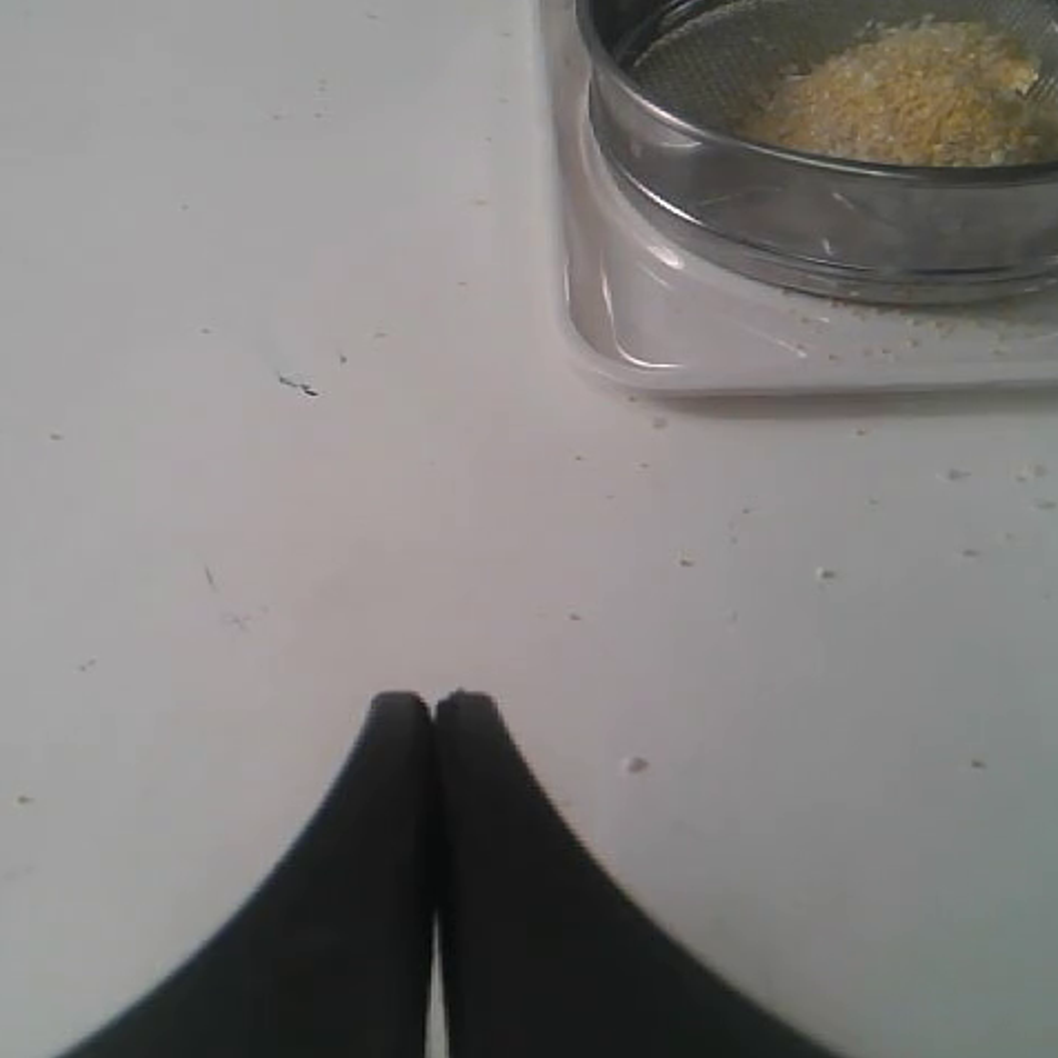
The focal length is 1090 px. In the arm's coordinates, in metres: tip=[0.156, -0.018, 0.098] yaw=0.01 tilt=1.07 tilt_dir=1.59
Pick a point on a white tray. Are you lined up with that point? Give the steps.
White tray: pixel (707, 352)
Spot straight below the gripper: (433, 1037)
Error right in the image ≈ 0.079 m
Error up in the image ≈ 0.179 m
Image right, in the arm's axes = (cos(yaw), sin(yaw)) = (cos(0.01), sin(0.01)) = (1.000, 0.010)
Image up, in the arm's axes = (-sin(yaw), cos(yaw)) = (-0.010, 1.000)
Move = error right × image right + error up × image up = 0.079 × (1.000, 0.010) + 0.179 × (-0.010, 1.000) = (0.077, 0.180) m
New position = tip + move = (0.156, -0.018) + (0.077, 0.180) = (0.233, 0.162) m
Length of the move = √(0.077² + 0.180²) = 0.196 m
Lined up (within 0.02 m)? 0.196 ≥ 0.02, so no
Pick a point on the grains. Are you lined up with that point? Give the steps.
Grains: pixel (910, 101)
Spot straight below the gripper: (433, 1037)
Error right in the image ≈ 0.149 m
Error up in the image ≈ 0.260 m
Image right, in the arm's axes = (cos(yaw), sin(yaw)) = (cos(0.01), sin(0.01)) = (1.000, 0.010)
Image up, in the arm's axes = (-sin(yaw), cos(yaw)) = (-0.010, 1.000)
Move = error right × image right + error up × image up = 0.149 × (1.000, 0.010) + 0.260 × (-0.010, 1.000) = (0.146, 0.261) m
New position = tip + move = (0.156, -0.018) + (0.146, 0.261) = (0.302, 0.243) m
Length of the move = √(0.146² + 0.261²) = 0.299 m
Lined up (within 0.02 m)? 0.299 ≥ 0.02, so no
